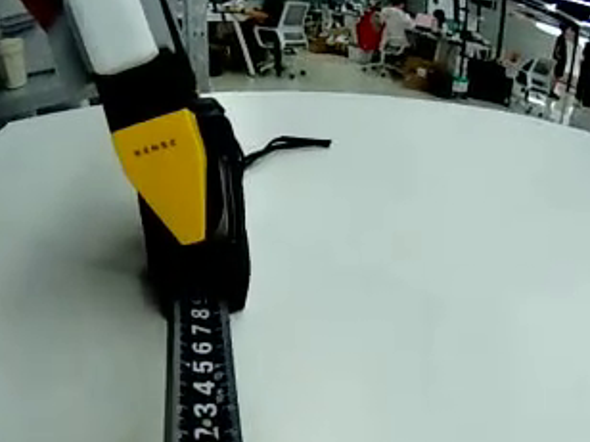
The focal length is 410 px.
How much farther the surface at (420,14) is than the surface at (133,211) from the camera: 13.7ft.
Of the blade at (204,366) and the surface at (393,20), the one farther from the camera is the surface at (393,20).
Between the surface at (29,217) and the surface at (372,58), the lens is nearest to the surface at (29,217).
